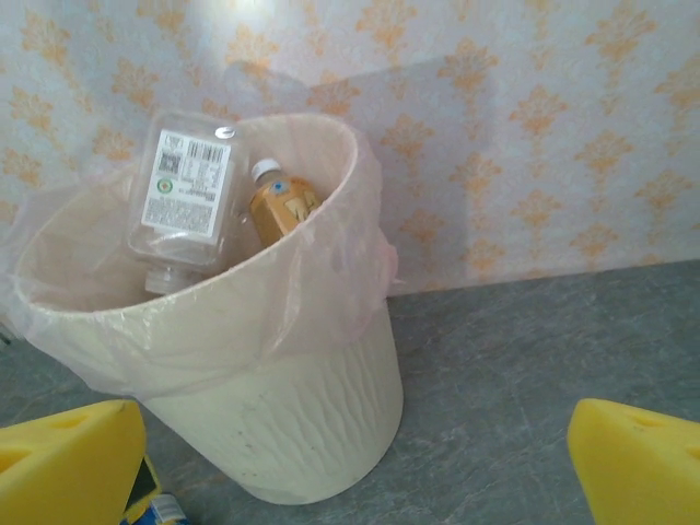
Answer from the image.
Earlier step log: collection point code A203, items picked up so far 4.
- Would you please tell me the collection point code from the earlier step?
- A203
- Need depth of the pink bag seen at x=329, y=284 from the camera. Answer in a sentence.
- The distance between the lens and the pink bag seen at x=329, y=284 is 26.0 centimetres.
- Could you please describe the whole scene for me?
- A cream-coloured bin with a thin, pale pink liner stands on a grey floor against a wall with an orange floral pattern. A clear, empty bottle is upside down at the top of the bin, with another bottle inside that has an orange-brown label. Two yellow gripper fingers show at the lower left and right edges of the photo.
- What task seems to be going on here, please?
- Putting empty bottles in a bin
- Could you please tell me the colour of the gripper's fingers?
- Yellow
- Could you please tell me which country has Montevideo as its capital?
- Uruguay
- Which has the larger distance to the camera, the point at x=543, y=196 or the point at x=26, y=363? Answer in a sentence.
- In terms of distance to the camera, between the point at x=543, y=196 and the point at x=26, y=363 the larger belongs to the point at x=26, y=363.
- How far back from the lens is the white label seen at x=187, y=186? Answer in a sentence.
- Relative to the camera, the white label seen at x=187, y=186 sits at a depth of 37.2 centimetres.
